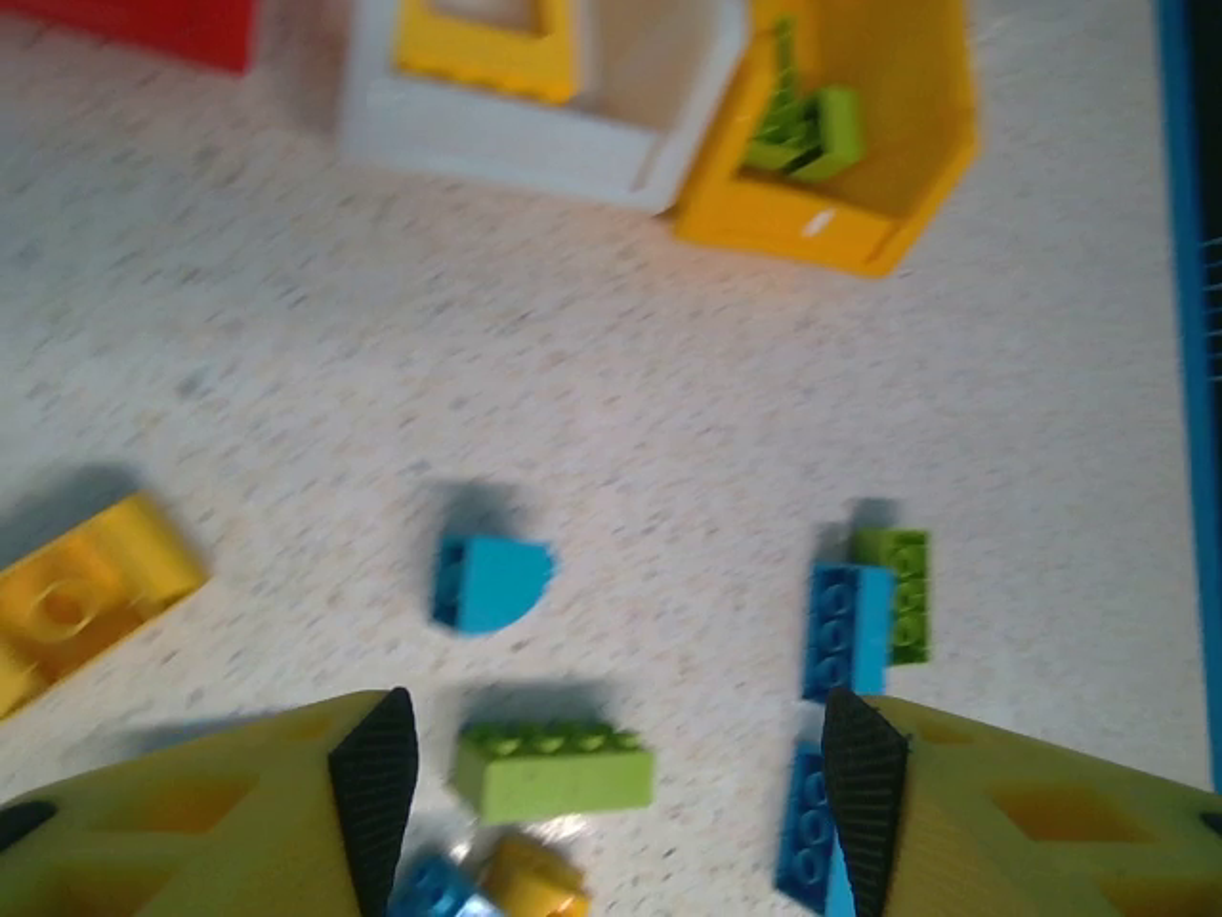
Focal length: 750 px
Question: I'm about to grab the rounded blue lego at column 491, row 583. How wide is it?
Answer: 40 millimeters

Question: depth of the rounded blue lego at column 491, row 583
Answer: 235 millimeters

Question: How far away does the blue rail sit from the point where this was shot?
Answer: 569 millimeters

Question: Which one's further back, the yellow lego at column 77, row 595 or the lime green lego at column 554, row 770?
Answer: the lime green lego

